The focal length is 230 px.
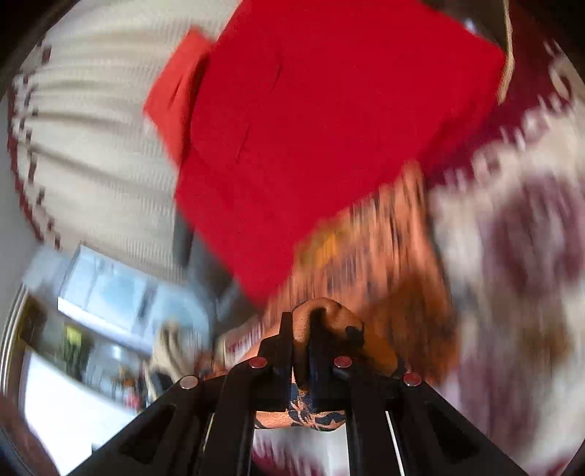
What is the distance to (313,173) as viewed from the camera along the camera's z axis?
40.4cm

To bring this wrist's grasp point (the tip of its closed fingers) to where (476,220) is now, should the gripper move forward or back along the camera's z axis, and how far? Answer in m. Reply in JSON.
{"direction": "forward", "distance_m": 0.055}

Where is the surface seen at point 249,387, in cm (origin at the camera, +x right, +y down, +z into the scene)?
(-1.5, 4.3, 6.3)

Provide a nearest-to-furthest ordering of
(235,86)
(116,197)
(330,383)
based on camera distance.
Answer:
(330,383) < (235,86) < (116,197)

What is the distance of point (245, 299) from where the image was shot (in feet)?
2.694

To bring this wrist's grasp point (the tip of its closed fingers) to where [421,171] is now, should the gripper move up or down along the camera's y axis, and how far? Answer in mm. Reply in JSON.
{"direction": "up", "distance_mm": 159}

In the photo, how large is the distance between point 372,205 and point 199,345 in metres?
0.952

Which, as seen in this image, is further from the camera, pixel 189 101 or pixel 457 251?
pixel 189 101

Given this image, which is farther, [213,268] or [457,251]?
[213,268]

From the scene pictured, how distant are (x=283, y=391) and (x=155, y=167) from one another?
0.861 metres

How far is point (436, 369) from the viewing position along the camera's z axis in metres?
0.174

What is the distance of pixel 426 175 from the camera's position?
26.9cm

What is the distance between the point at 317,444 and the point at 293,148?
516 mm

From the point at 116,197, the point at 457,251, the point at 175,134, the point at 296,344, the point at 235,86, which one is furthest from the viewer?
the point at 116,197

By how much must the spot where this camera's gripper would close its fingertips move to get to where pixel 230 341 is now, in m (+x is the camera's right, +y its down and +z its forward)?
(-0.266, 0.315, 0.709)

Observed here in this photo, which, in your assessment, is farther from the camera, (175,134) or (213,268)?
(213,268)

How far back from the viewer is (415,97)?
0.228 metres

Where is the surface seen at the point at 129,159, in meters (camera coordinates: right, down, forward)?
(-0.621, -0.355, 0.613)

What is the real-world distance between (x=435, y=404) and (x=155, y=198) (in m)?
0.965

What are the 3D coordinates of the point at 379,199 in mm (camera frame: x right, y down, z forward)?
(138, -90, 345)

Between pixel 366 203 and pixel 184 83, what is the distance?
1.714ft

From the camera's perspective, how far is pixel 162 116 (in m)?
0.476

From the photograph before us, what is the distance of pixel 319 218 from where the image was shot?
1.492ft

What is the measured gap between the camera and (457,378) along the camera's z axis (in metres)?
0.149

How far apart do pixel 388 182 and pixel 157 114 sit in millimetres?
652

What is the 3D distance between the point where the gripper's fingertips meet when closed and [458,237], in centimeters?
20.2

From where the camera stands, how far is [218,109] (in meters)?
0.409
